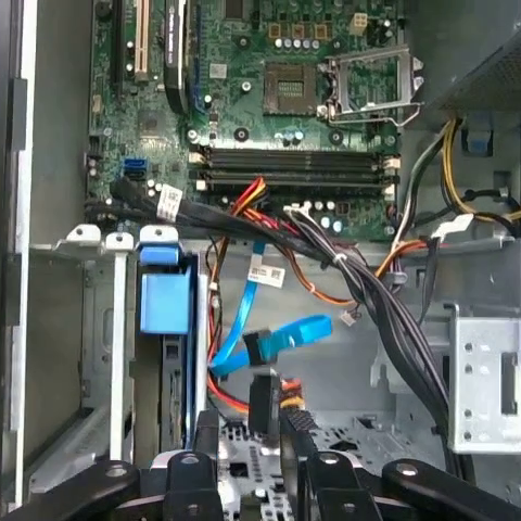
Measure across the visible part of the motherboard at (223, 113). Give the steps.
Real span ≈ 23.9 cm
Edges: (90, 107), (400, 121)
Span in pixels = √((400 - 90)² + (121 - 107)²) = 310 px
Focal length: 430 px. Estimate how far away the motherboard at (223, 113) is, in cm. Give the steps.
Distance from the camera = focal length · real span / span in pixels = 430 · 23.9 / 310 = 33.2 cm
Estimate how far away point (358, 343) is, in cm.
35.3
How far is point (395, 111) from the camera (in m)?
0.322
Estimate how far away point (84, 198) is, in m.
0.330
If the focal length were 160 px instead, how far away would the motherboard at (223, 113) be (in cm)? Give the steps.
Distance from the camera = focal length · real span / span in pixels = 160 · 23.9 / 310 = 12.3 cm
